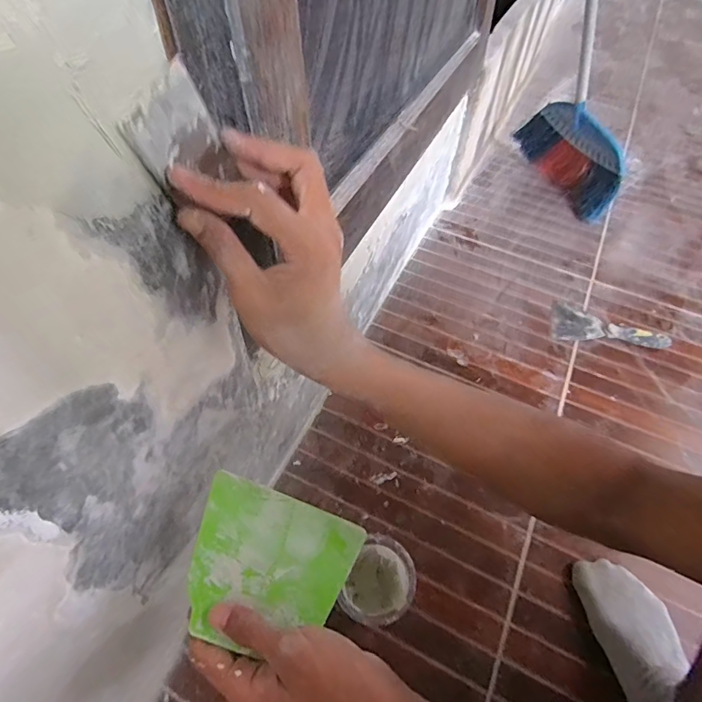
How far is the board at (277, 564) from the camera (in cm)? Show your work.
Edge pixels: (293, 497), (234, 652)
Actual size across the view ≈ 12.0 cm
Size in the image = √((293 − 234)² + (652 − 497)²) = 166 px
Focal length ≈ 450 px
Distance = focal length × actual size / size in the image = 450 × 12.0 / 166 = 32.5 cm
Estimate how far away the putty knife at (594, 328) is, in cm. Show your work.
Edge pixels: (552, 312), (670, 347)
Actual size across the view ≈ 22.9 cm
Size in the image = √((670 − 552)² + (347 − 312)²) = 123 px
Distance = focal length × actual size / size in the image = 450 × 22.9 / 123 = 83.8 cm
